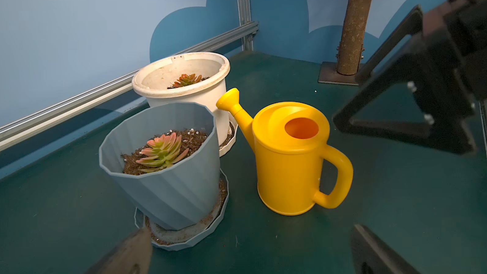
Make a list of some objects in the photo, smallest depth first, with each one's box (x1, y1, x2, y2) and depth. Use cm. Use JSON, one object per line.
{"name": "blue flower pot", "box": [99, 102, 220, 230], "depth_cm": 22.4}
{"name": "yellow watering can", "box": [216, 88, 353, 215], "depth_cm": 23.2}
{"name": "green succulent plant", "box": [136, 132, 189, 173], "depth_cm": 25.3}
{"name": "green succulent plant", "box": [172, 73, 206, 88], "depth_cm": 36.5}
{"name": "white flower pot", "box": [132, 52, 230, 145], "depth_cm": 38.2}

